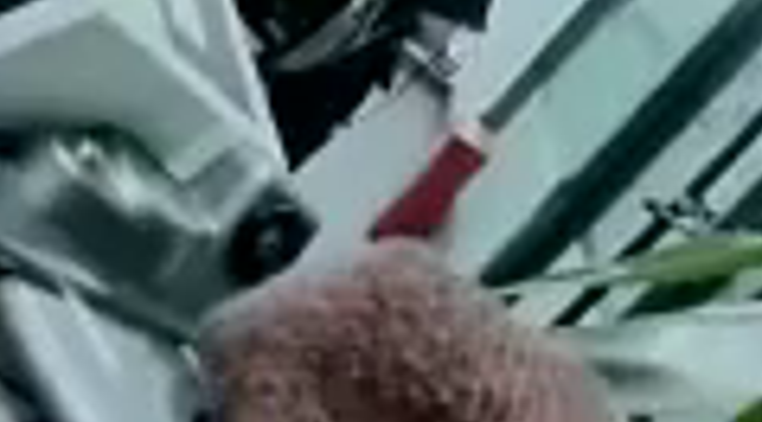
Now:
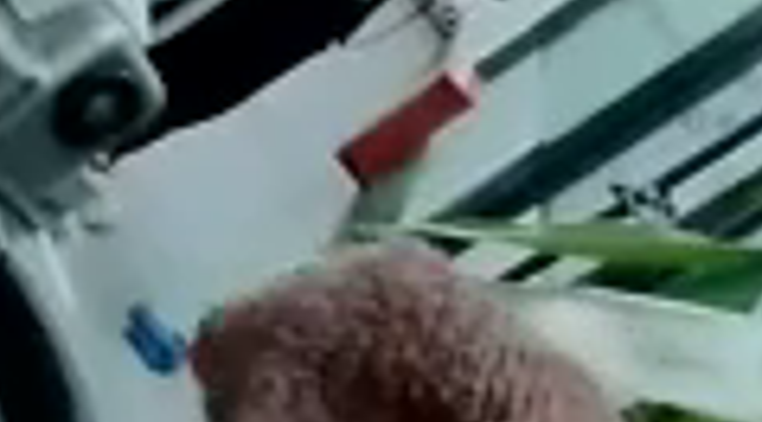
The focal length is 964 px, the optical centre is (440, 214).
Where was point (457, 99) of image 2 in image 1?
[472, 156]
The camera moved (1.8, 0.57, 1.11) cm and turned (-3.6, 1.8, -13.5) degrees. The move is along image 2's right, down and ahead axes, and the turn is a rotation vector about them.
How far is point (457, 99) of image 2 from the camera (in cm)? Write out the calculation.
Match in image 1: (472, 156)
Lens distortion: small
With the camera's turn undone = (472, 156) rotated by (3.6, -1.8, 13.5) degrees = (462, 101)
Disparity in x = 462 - 457 = 5 px, too small to triangulate
Estimated depth ≈ 380.6 cm
